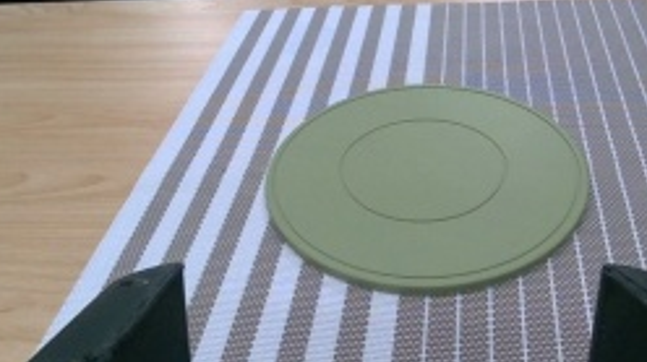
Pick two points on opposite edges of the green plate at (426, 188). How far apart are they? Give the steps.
Actual size ≈ 15.6 cm
Edges: (267, 190), (588, 190)
Size in pixels = 588 - 267 = 321 px
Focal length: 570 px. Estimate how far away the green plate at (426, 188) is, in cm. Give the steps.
Depth = focal length · actual size / size in pixels = 570 · 15.6 / 321 = 27.7 cm
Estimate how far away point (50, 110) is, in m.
0.38
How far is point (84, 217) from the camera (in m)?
0.30
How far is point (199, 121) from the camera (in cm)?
34.9
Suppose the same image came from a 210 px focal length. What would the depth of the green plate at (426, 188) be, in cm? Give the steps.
Depth = focal length · actual size / size in pixels = 210 · 15.6 / 321 = 10.2 cm
